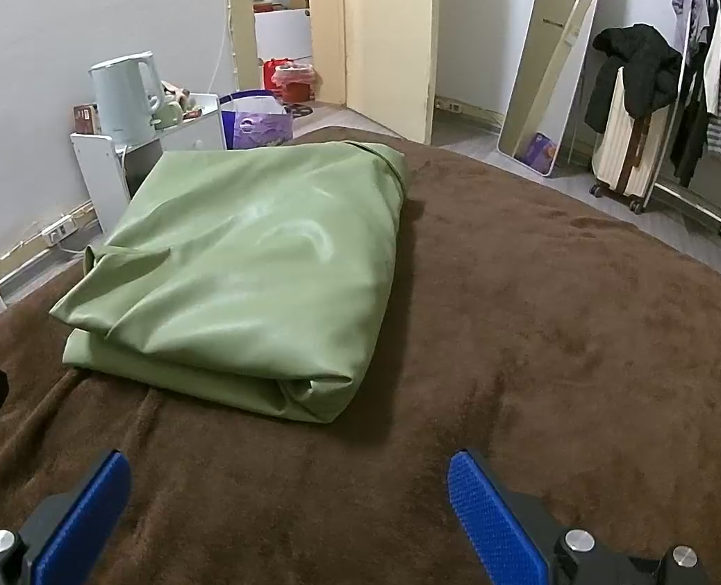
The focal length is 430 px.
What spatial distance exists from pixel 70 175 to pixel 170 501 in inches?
49.34

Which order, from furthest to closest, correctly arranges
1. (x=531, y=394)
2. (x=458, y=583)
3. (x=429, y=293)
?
(x=429, y=293)
(x=531, y=394)
(x=458, y=583)

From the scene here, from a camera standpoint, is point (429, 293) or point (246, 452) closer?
point (246, 452)

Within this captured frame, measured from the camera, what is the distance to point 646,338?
40.2 cm

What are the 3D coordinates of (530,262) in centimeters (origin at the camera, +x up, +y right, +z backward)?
(3.8, 20.6, -48.4)

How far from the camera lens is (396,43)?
1.74 metres

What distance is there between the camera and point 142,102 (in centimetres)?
96.3

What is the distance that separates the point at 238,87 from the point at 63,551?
71.45 inches

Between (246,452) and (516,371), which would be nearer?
(246,452)

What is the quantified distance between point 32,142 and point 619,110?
2.13 metres

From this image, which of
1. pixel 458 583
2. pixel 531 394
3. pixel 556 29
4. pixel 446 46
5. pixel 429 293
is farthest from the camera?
pixel 446 46

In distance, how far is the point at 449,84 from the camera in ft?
7.18

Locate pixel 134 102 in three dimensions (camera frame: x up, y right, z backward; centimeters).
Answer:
(53.0, -57.7, -94.3)

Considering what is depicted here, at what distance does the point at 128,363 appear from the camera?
310 millimetres

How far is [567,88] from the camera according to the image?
5.560ft

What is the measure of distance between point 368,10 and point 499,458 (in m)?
2.14

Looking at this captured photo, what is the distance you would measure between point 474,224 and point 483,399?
0.26 m

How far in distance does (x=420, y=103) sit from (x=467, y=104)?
578 millimetres

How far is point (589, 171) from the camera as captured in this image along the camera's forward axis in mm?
1869

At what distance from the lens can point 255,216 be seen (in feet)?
1.33

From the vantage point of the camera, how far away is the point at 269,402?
314mm

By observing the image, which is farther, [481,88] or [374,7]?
[481,88]

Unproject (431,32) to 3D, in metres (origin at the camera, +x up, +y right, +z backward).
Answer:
(1.082, 0.337, -1.529)
